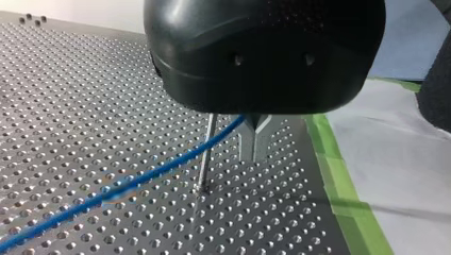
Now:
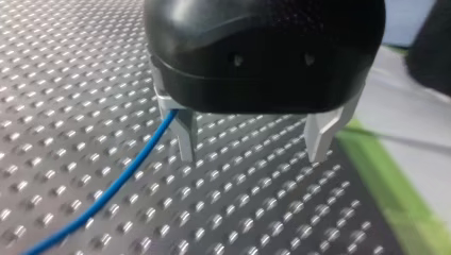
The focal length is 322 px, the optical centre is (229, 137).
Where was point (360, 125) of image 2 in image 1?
[355, 195]
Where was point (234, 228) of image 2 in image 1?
out of view
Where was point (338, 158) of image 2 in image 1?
[331, 240]
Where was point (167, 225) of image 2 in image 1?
out of view
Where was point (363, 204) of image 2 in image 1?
out of view
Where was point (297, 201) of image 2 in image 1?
out of view
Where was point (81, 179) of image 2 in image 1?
out of view
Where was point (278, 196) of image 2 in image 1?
out of view
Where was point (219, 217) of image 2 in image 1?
out of view
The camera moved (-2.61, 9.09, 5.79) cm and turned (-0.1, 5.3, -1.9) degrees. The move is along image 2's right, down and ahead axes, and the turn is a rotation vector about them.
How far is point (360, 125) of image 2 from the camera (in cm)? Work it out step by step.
Match in image 1: (355, 195)
Lens distortion: small
Corrected for the turn = (355, 195) rotated by (0.1, -5.3, 1.9) degrees = (320, 196)
Parallax in y = 196 − 125 = 71 px
Pixels from centre = 196 − 137 = 59 px
Depth = (focal length × move down − pixels from centre × move ahead) / parallax = (322 × 9.09 − 59 × 5.79) / 71 = (2926.98 − 341.61) / 71 = 2585.37 / 71 = 36.4 cm
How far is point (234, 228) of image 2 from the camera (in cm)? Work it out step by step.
Match in image 1: out of view, so can't triangulate
Depth by eye ≈ 19.4 cm
